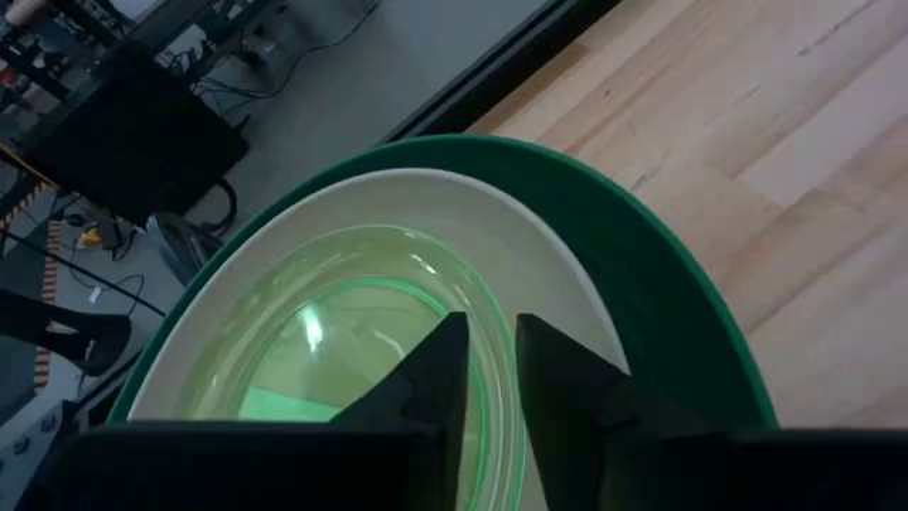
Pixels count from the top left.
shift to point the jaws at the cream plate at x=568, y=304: 0.02m to the right and 0.00m up
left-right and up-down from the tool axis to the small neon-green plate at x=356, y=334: 0.05m to the left and 0.03m down
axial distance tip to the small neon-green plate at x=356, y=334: 0.06m
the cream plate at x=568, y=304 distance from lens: 0.12m
